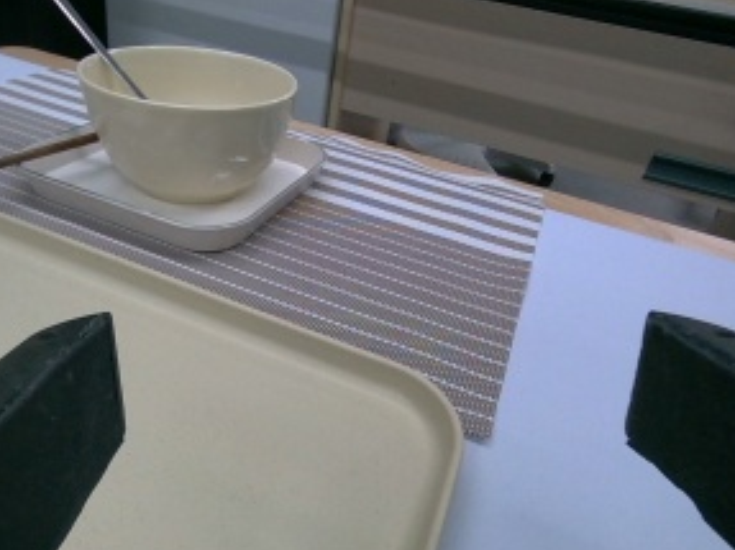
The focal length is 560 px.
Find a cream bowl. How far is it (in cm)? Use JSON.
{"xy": [190, 139], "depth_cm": 27.8}
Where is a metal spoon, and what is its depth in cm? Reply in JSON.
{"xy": [80, 24], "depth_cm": 32.1}
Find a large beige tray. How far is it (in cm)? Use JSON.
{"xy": [270, 502], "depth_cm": 17.3}
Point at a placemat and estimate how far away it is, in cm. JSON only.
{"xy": [385, 264], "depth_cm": 30.3}
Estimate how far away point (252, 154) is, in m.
0.302
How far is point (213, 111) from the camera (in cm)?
26.9
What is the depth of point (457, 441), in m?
0.187
